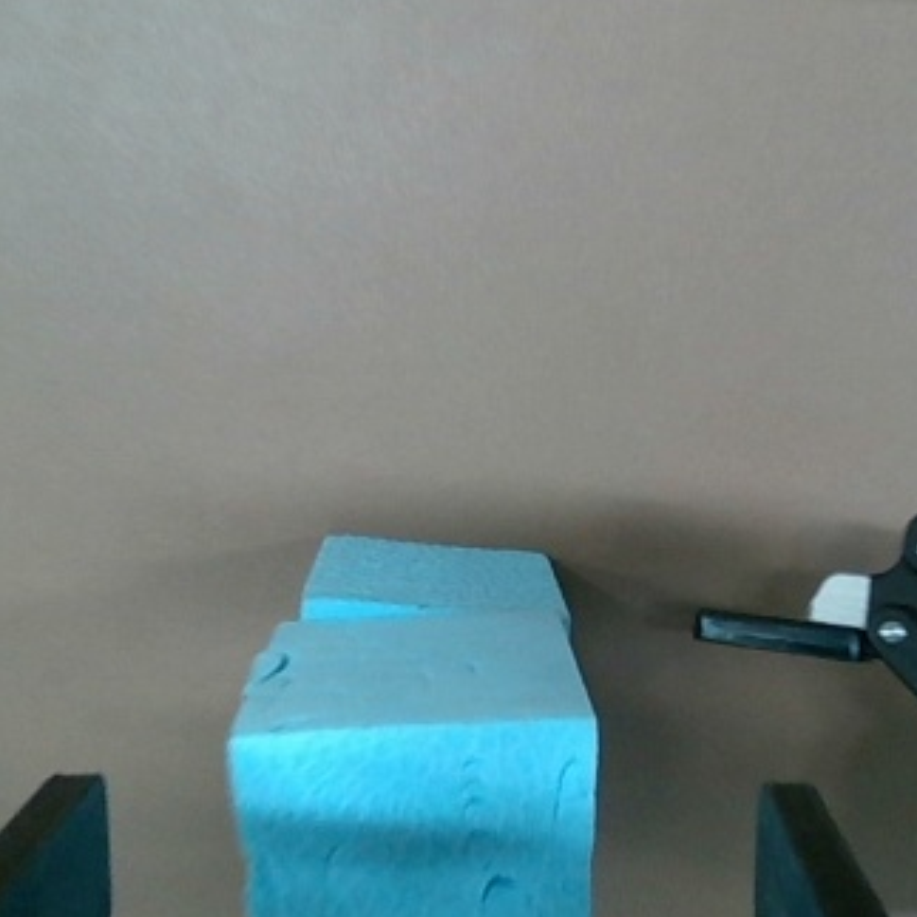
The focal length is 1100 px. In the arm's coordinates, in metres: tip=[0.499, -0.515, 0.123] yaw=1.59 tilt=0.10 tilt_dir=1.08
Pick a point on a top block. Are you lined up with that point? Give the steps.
Top block: pixel (418, 847)
Going straight down, the gripper lands at: (436, 799)
Offset right in the picture ≈ -0.003 m
Offset up in the picture ≈ -0.008 m
Picture right, in the arm's axes = (cos(yaw), sin(yaw)) = (cos(1.59), sin(1.59)) = (-0.019, 1.000)
Picture up, in the arm's axes = (-sin(yaw), cos(yaw)) = (-1.000, -0.019)
Move = offset right × picture right + offset up × picture up = -0.003 × (-0.019, 1.000) + (-0.008) × (-1.000, -0.019) = (0.008, -0.003) m
New position = tip + move = (0.499, -0.515) + (0.008, -0.003) = (0.507, -0.518) m
Distance to move = √(0.008² + (-0.003)²) = 0.009 m
Lined up (within 0.02 m)? 0.009 < 0.02, so yes
